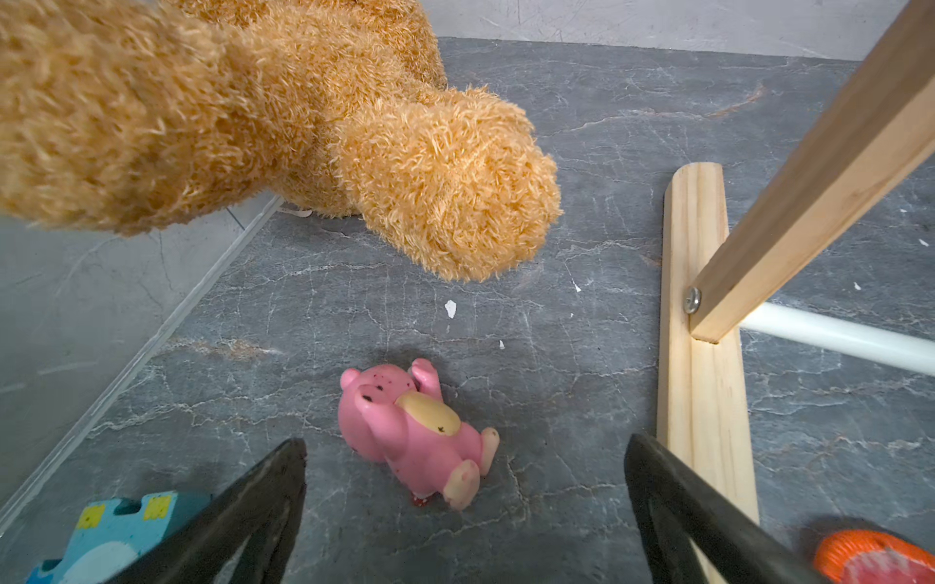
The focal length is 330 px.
<question>What left/right and up/down correction puts the teddy bear near x=252, y=102 dead ahead of the jaws in m? Round it. Answer in JSON. Count left and down as positive.</question>
<answer>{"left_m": 0.08, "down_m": -0.09}</answer>
<question>From the tips of the fingers, how far is it to the blue toy near x=117, y=527 in m? Round it. Answer in JSON.</question>
<answer>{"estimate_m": 0.14}</answer>
<question>How far in the gripper's pointing direction does the teddy bear near x=252, y=102 lie beyond the fingertips in m? Round it. Answer in JSON.</question>
<answer>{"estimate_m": 0.07}</answer>
